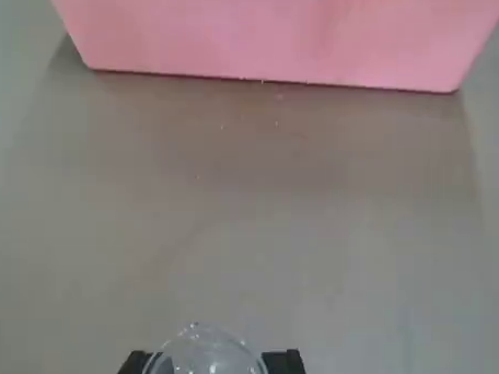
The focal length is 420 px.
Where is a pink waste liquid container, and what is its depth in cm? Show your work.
Position in the image: (405, 31)
Edges: (68, 31), (491, 31)
Size in the image = 491 - 68 = 423 px
True size: about 29.5 cm
Depth = focal length * true size / size in the image = 420 * 29.5 / 423 = 29.3 cm
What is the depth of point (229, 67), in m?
0.323
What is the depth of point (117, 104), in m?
0.328
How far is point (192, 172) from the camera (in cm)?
29.0
